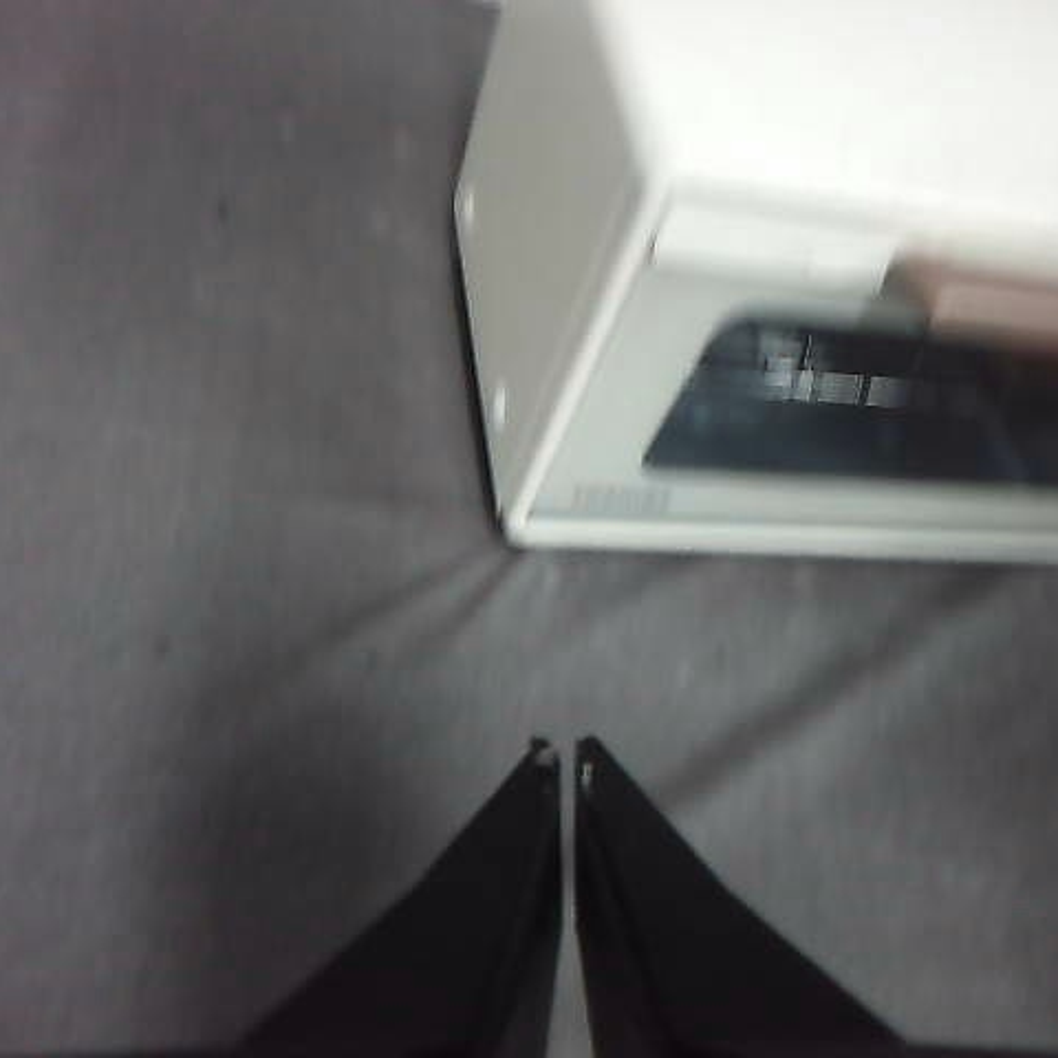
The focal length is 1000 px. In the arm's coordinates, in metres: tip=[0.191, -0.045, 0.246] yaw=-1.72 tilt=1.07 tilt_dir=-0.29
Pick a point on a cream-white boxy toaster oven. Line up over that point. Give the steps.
Cream-white boxy toaster oven: pixel (840, 276)
Spot straight below the gripper: below the picture
Gap right in the picture ≈ 0.094 m
Gap up in the picture ≈ 0.193 m
Picture right, in the arm's axes = (cos(yaw), sin(yaw)) = (cos(-1.72), sin(-1.72)) = (-0.149, -0.989)
Picture up, in the arm's axes = (-sin(yaw), cos(yaw)) = (0.989, -0.149)
Move = gap right · picture right + gap up · picture up = 0.094 · (-0.149, -0.989) + 0.193 · (0.989, -0.149) = (0.177, -0.122) m
New position = tip + move = (0.191, -0.045) + (0.177, -0.122) = (0.368, -0.167) m
Distance to move = √(0.177² + (-0.122)²) = 0.215 m
Lined up already (within 0.02 m)? 0.215 ≥ 0.02, so no
